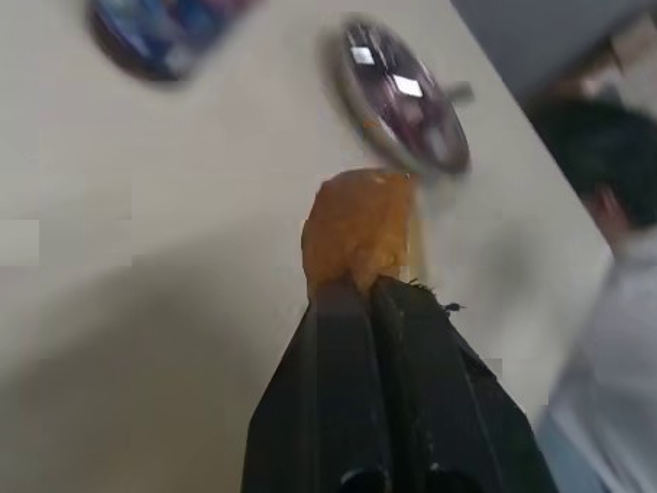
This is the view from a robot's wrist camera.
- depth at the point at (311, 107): 0.35 meters.
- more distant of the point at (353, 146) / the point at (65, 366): The point at (353, 146).
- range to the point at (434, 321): 0.08 meters.
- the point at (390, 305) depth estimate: 0.08 meters.
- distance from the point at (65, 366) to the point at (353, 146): 0.24 meters.
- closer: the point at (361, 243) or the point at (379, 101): The point at (361, 243).
